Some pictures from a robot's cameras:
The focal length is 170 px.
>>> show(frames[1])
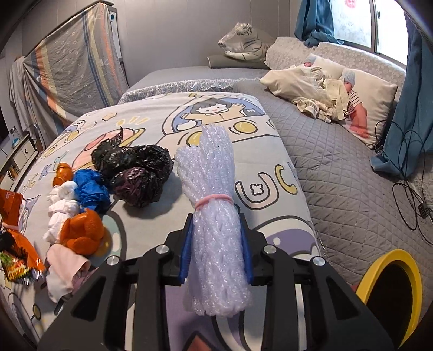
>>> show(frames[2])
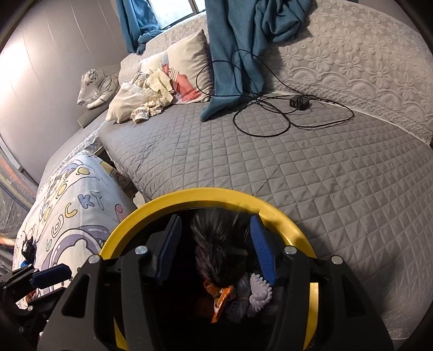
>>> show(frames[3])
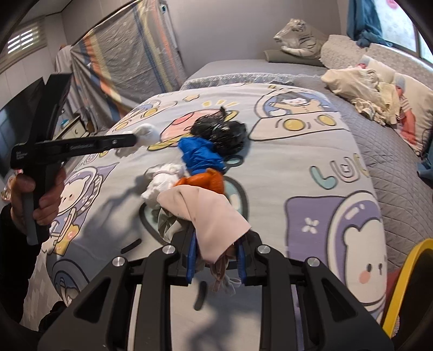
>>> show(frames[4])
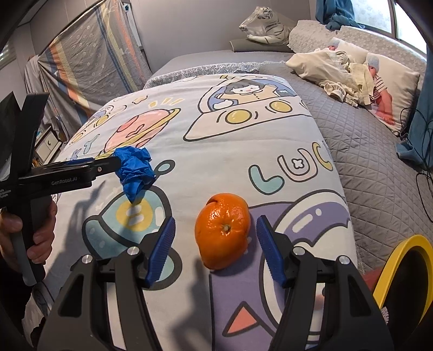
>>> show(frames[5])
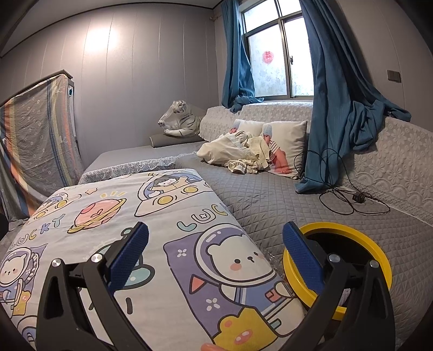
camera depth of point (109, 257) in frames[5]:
6.5 centimetres
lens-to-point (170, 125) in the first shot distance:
32.4 centimetres
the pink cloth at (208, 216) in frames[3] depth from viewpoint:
9.9 centimetres
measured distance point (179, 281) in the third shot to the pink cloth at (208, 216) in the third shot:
4.4 centimetres
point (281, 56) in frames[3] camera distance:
143.8 centimetres
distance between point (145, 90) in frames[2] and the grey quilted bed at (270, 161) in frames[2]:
81.6 centimetres
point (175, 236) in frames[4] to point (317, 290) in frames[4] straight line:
14.8 centimetres
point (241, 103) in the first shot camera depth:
39.3 centimetres
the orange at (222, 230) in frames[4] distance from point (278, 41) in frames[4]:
212.4 centimetres
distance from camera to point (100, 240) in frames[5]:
28.1 centimetres
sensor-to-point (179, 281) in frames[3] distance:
6.5 centimetres
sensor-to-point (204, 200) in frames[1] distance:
11.0 centimetres
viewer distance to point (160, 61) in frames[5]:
193.7 centimetres
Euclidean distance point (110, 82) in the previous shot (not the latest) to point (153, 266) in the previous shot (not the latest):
212.4 centimetres
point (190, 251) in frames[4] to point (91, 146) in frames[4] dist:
36.5 centimetres
